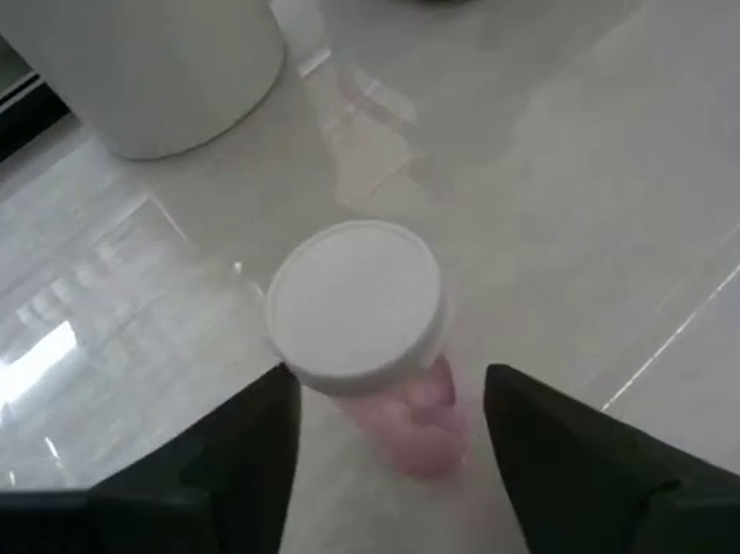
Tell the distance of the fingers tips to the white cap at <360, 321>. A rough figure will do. About 0.04 meters.
